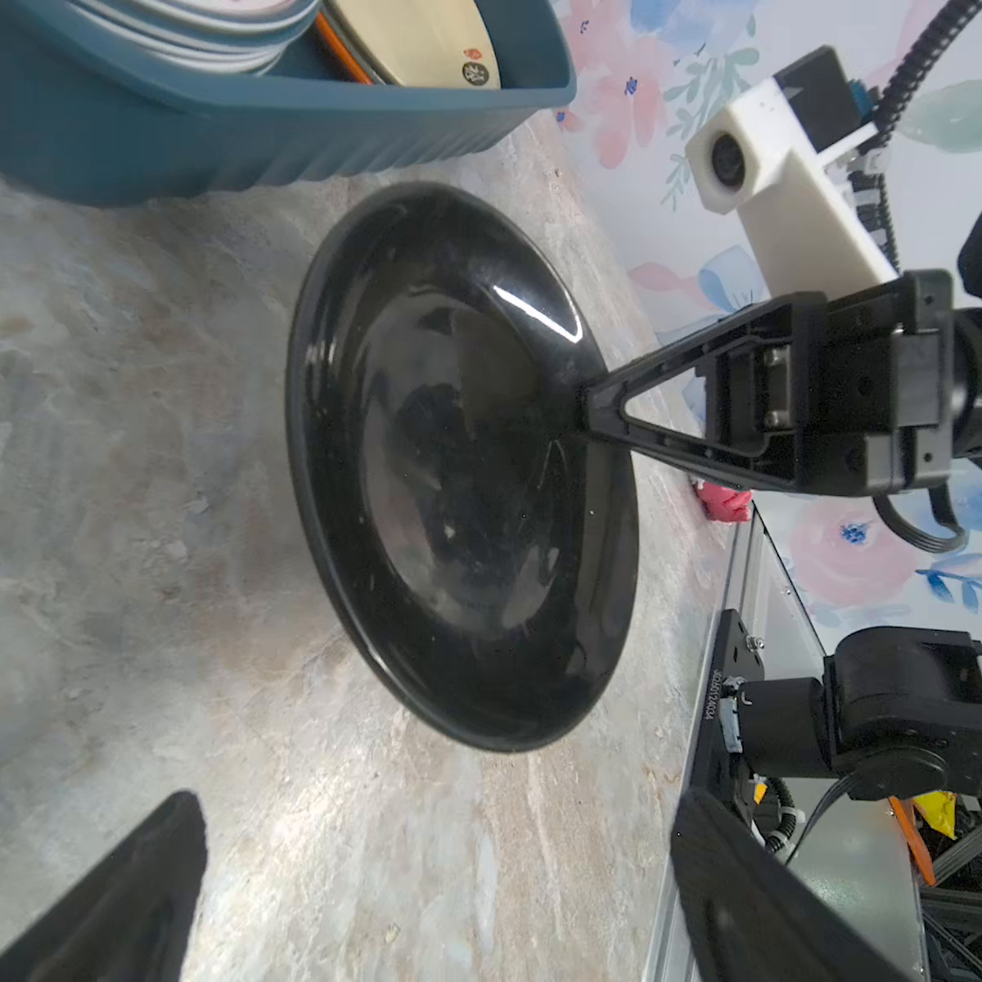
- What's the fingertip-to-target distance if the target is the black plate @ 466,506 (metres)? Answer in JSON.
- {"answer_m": 0.089}
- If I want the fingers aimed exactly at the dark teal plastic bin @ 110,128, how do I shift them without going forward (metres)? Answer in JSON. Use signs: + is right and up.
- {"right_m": -0.081, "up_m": 0.104}
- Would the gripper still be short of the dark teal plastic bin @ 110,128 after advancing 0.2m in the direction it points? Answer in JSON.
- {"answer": false}
